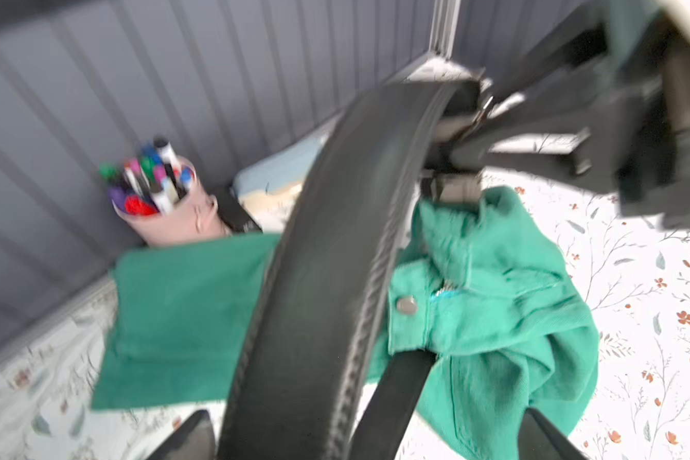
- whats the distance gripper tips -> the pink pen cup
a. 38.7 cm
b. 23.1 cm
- a. 38.7 cm
